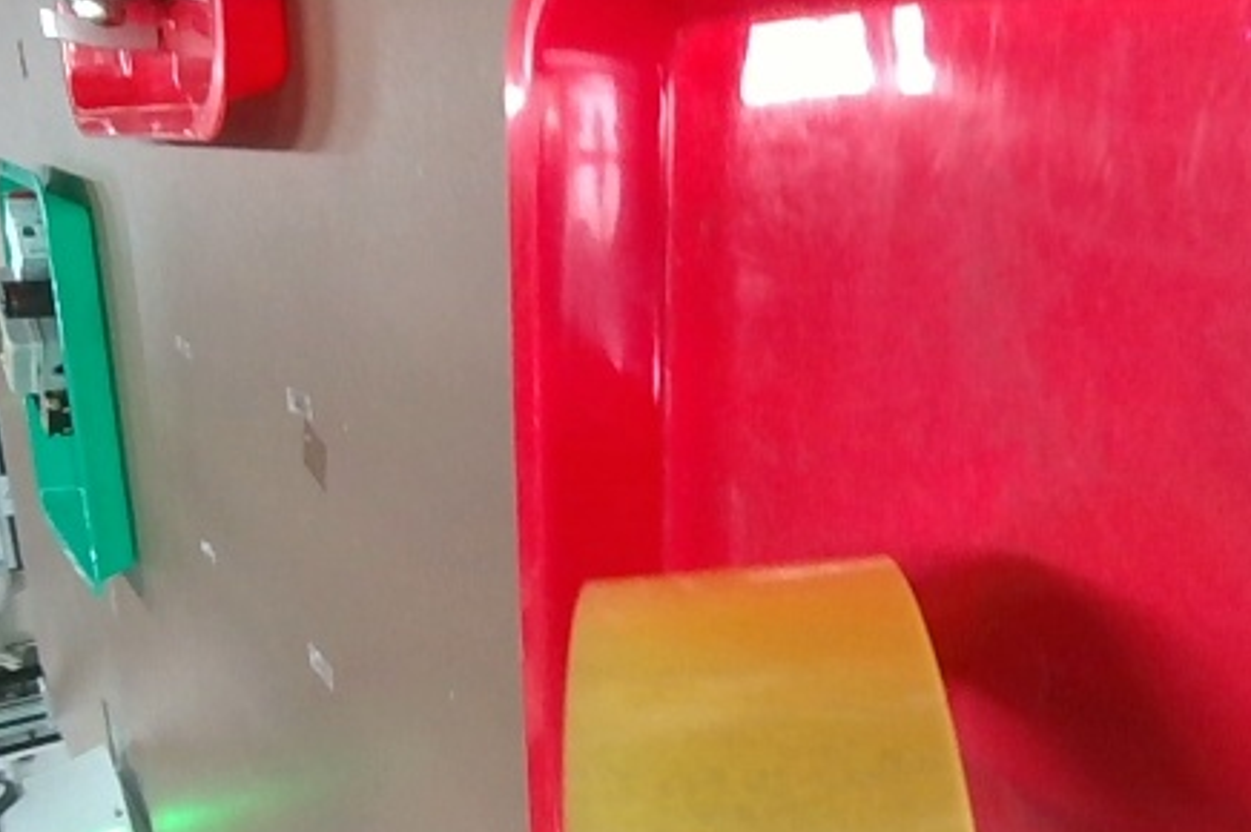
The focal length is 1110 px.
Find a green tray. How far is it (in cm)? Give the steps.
Pixel: (96, 552)
Opposite edges: (41, 174), (96, 589)
Apparent span = √((96 − 41)² + (589 − 174)²) = 419 px
Actual span ≈ 32.6 cm
Depth = focal length × actual span ÷ apparent span = 1110 × 32.6 ÷ 419 = 86.4 cm
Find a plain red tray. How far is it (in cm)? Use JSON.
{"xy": [1174, 265], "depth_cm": 16.3}
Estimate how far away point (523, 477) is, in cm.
27.1
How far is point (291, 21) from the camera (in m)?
0.430
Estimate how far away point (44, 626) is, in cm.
154.6
